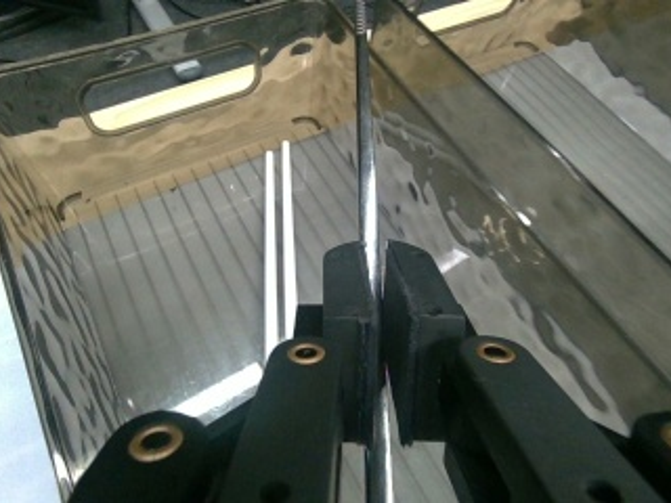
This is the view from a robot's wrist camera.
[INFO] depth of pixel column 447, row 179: 184 millimetres.
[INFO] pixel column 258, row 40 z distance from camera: 212 millimetres.
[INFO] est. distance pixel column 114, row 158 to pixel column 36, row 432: 126 millimetres.
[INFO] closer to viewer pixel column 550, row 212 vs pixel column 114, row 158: Pixel column 550, row 212.
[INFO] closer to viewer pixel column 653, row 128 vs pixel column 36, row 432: Pixel column 36, row 432.
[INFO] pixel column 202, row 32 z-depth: 196 millimetres.
